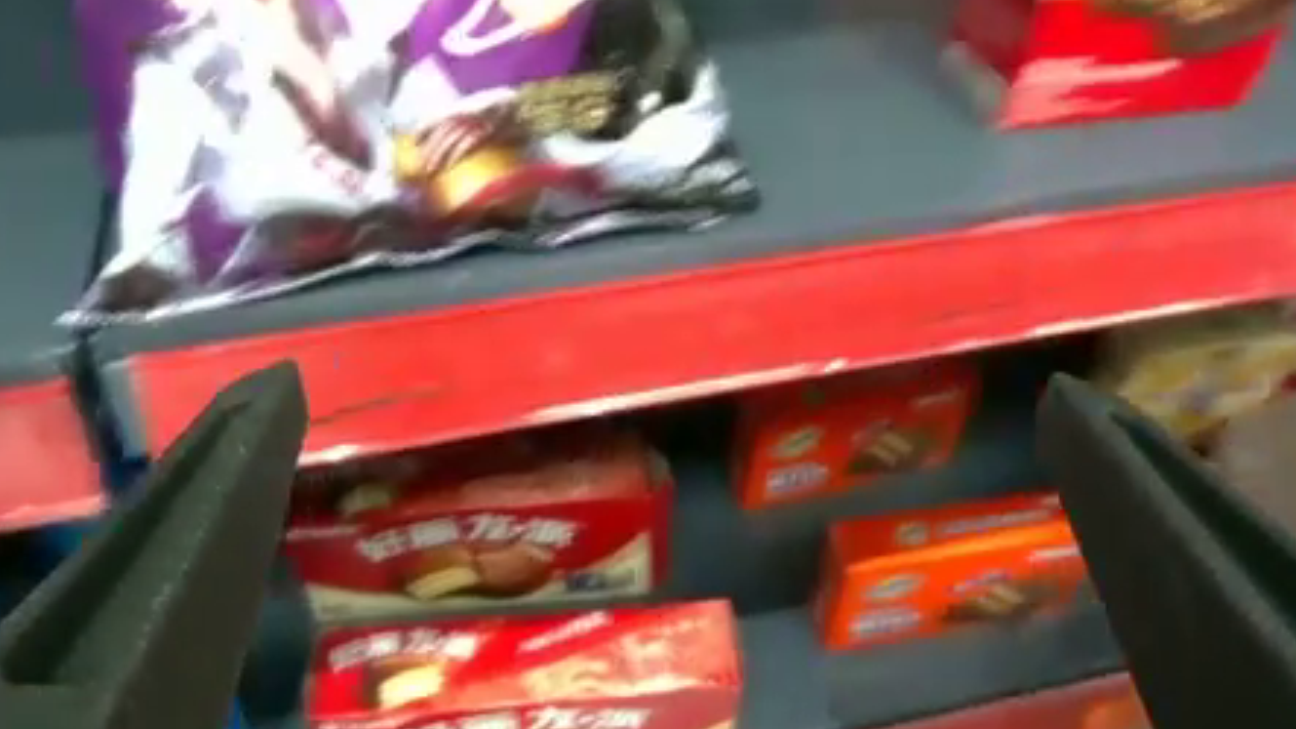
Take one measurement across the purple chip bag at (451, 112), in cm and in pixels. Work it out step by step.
Real size ≈ 17.4 cm
Endpoints: (98, 112), (724, 112)
Apparent size = 724 − 98 = 626 px
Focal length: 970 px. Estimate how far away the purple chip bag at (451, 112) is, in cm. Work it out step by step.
Depth = focal length × real size ÷ apparent size = 970 × 17.4 ÷ 626 = 27.0 cm
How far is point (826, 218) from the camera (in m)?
0.32
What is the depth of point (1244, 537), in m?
0.09
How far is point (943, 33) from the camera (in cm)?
40.3
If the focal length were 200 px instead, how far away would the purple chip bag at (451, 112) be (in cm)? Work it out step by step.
Depth = focal length × real size ÷ apparent size = 200 × 17.4 ÷ 626 = 5.6 cm
